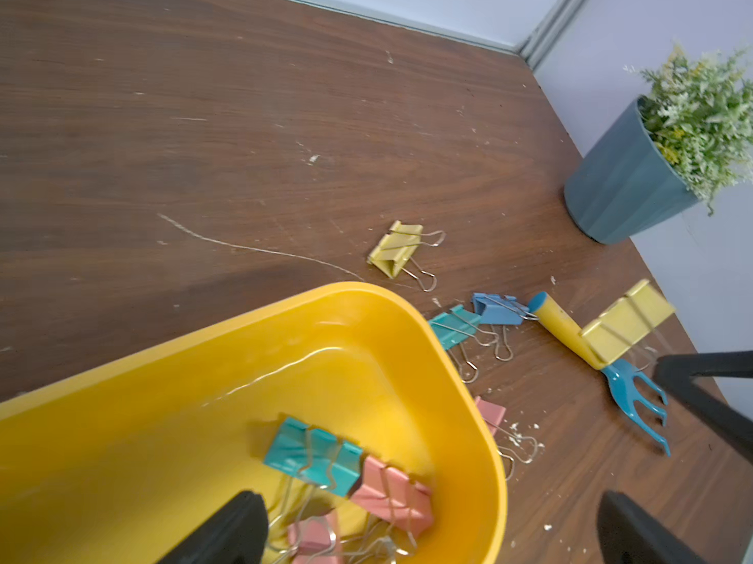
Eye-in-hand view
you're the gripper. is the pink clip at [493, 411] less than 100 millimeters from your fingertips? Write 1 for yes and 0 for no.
0
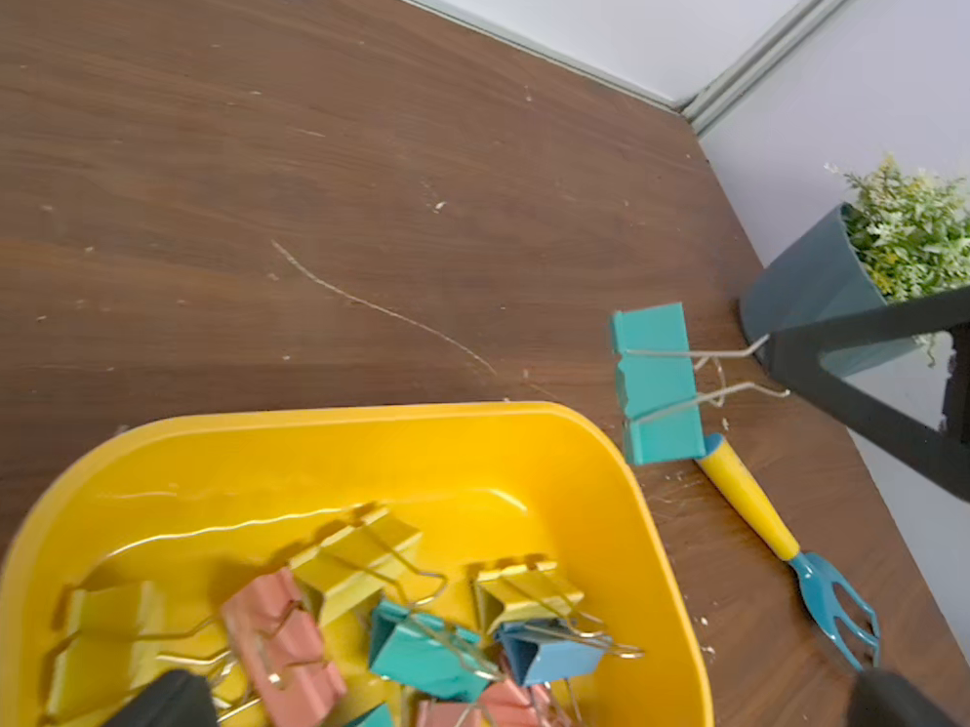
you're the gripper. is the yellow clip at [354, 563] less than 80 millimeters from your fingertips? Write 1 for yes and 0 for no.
0
